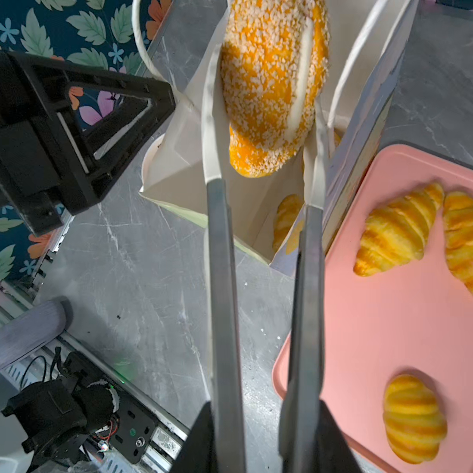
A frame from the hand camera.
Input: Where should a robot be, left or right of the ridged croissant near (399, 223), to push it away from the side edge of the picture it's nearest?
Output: right
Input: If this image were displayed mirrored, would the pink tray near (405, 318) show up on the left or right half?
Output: left
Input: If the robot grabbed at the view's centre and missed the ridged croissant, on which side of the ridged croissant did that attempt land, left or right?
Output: left
